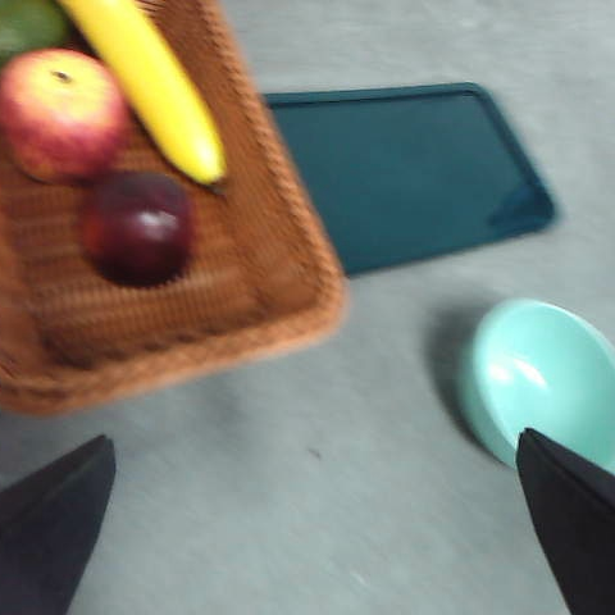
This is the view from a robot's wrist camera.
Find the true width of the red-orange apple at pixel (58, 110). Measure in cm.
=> The red-orange apple at pixel (58, 110): about 6.6 centimetres.
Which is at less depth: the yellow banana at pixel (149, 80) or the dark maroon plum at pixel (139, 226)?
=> The dark maroon plum is closer.
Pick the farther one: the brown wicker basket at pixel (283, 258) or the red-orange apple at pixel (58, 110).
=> I'd go with the brown wicker basket.
